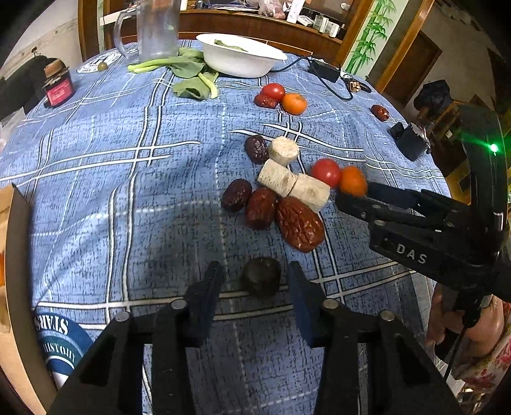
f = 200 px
Between the orange seen at (353, 181) and the blue plaid tablecloth seen at (127, 191), the greater distance from the camera belongs to the orange.
The dark date seen at (262, 275) is approximately 1 inch in width.
Comparing the tomato seen at (326, 172) with the dark date seen at (262, 275), the object at greater depth is the tomato.
The distance separating the blue plaid tablecloth seen at (127, 191) and the tomato seen at (326, 172) is roughly 6 inches.
